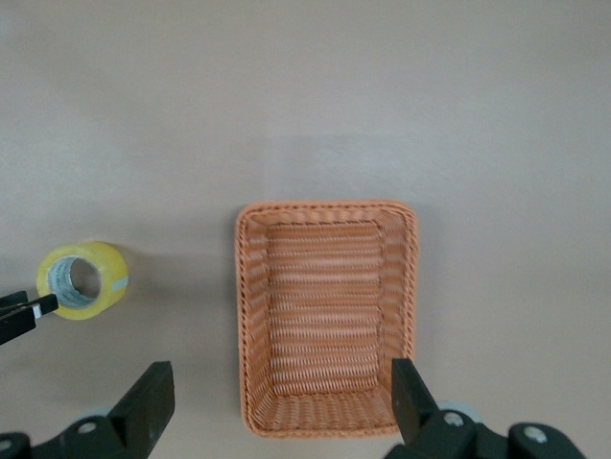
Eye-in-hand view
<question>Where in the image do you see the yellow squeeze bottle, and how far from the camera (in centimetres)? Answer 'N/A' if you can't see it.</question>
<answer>N/A</answer>
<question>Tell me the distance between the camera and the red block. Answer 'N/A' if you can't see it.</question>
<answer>N/A</answer>
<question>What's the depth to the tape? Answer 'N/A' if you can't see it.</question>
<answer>52.1 cm</answer>
